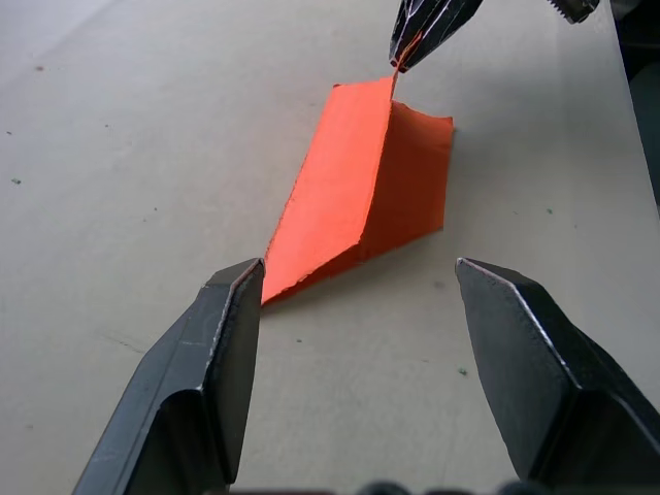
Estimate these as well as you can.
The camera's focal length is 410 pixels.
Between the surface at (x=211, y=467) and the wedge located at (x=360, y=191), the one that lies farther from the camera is the wedge located at (x=360, y=191).
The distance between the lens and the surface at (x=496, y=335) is 3.1 inches.
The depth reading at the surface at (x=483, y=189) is 8.2 inches.
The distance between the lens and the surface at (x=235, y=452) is 2.8 inches.
